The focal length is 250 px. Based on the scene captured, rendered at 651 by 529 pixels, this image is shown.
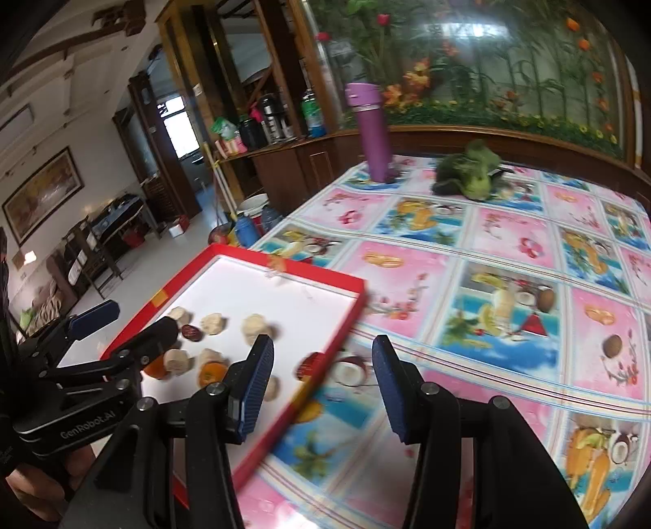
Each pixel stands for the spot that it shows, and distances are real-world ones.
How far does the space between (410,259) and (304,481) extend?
26.0 centimetres

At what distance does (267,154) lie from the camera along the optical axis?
1.480 m

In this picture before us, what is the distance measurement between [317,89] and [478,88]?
2.915ft

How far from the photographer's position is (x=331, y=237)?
0.377 meters

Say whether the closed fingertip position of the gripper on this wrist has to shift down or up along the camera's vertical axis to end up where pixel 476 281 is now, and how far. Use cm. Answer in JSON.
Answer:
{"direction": "up", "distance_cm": 3.0}

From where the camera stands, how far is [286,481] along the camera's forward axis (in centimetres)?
13.7

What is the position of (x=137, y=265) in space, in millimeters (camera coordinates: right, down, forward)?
(-2372, -123, 2580)

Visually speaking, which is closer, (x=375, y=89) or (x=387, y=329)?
(x=387, y=329)

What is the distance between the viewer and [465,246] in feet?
0.926

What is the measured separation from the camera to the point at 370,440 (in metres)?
0.152

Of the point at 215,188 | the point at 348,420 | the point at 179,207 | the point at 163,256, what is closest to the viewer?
the point at 348,420

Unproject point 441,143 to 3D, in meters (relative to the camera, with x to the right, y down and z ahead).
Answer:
(0.587, -0.650, 1.017)

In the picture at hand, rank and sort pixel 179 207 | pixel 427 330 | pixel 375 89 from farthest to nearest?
pixel 179 207, pixel 375 89, pixel 427 330

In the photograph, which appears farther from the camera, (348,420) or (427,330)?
(427,330)

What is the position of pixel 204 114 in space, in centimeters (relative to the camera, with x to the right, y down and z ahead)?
(-96.8, -132.5, 158.3)

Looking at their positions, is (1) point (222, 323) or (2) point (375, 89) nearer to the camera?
(1) point (222, 323)

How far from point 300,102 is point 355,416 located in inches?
65.48

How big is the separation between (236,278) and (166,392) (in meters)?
0.180

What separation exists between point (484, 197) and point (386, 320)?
29.2 centimetres

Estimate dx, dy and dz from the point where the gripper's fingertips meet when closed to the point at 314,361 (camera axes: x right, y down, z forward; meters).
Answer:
(-0.008, 0.036, 0.073)

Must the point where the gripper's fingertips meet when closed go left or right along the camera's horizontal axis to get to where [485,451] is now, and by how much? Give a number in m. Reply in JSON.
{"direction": "right", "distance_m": 0.050}

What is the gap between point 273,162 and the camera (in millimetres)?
1505

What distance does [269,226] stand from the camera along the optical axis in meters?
1.657

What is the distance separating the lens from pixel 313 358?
0.670 feet

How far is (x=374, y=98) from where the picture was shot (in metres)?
0.389

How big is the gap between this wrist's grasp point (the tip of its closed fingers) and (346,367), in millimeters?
92

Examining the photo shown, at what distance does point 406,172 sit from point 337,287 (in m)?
0.389
